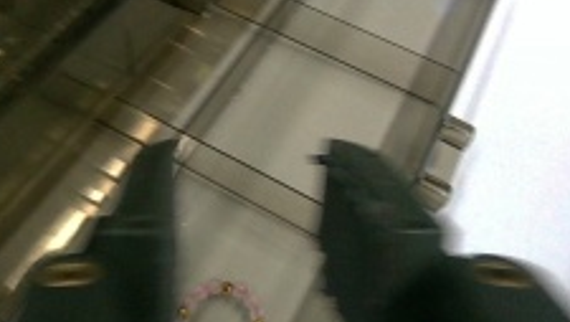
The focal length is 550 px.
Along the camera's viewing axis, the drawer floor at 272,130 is 0.190 meters out.
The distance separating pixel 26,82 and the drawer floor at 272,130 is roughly 0.097 meters.
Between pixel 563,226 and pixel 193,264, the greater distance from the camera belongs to pixel 563,226.
